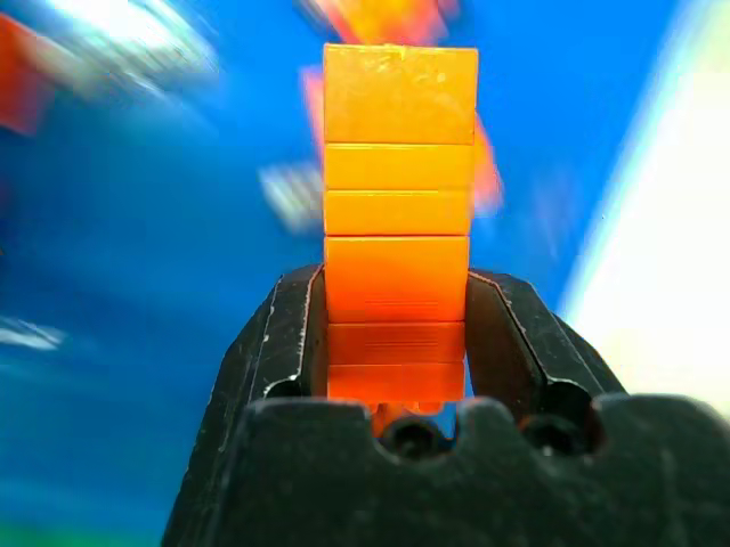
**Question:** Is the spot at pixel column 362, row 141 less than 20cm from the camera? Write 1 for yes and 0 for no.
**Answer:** 1

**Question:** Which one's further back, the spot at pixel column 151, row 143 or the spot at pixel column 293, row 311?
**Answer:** spot at pixel column 151, row 143

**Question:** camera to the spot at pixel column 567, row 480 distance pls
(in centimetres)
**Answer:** 5.1

